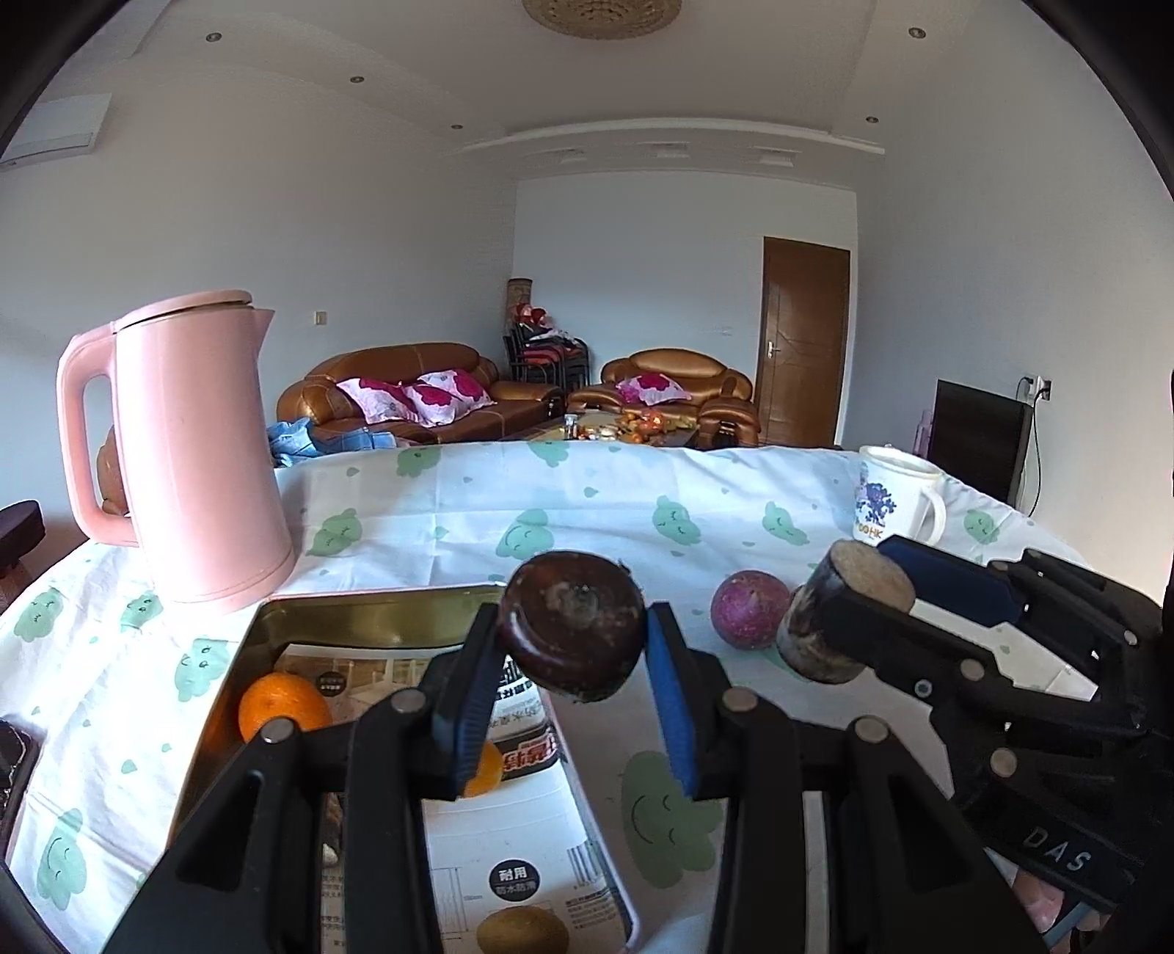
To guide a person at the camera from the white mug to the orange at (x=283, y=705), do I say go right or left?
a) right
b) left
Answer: b) left
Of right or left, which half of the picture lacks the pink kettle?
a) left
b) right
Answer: b) right
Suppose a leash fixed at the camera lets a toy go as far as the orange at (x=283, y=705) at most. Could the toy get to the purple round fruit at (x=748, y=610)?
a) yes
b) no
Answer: b) no
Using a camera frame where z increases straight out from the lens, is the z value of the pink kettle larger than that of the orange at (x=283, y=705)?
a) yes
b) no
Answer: a) yes
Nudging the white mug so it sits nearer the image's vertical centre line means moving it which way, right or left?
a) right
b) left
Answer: b) left
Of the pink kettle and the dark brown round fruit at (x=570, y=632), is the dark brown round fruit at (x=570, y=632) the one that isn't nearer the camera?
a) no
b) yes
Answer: a) no
